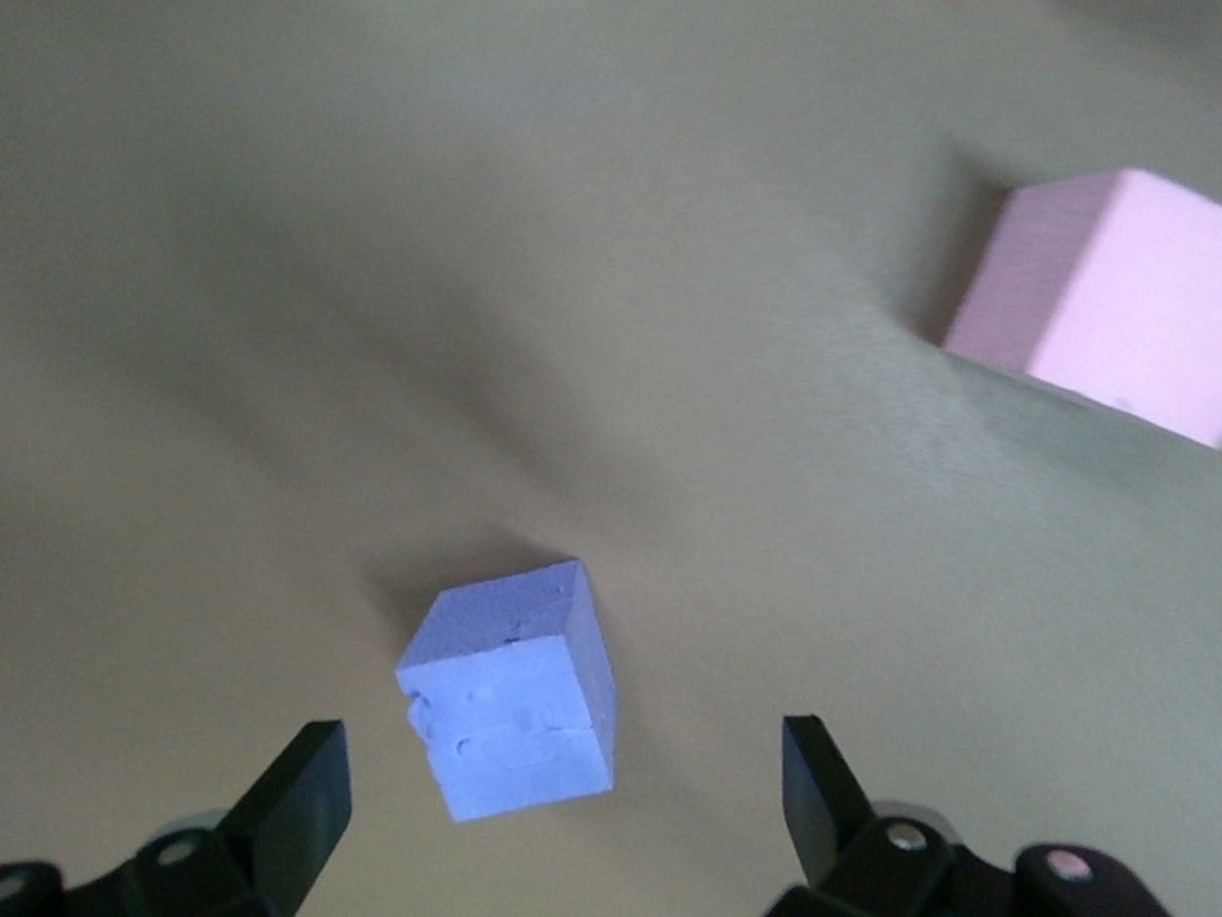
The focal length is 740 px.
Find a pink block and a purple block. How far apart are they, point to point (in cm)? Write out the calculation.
Pink block: at (1093, 300), depth: about 20.3 cm
Purple block: at (503, 673), depth: about 23.9 cm
Gap across the image: about 20.3 cm
Depth gap = 23.9 - 20.3 = 3.6 cm
Straight-line distance = sqrt(gap across the image^2 + depth gap^2) = sqrt(20.3^2 + 3.6^2) = 20.6 cm
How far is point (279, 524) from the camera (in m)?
0.289
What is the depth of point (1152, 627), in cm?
29.0
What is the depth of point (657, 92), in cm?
24.5
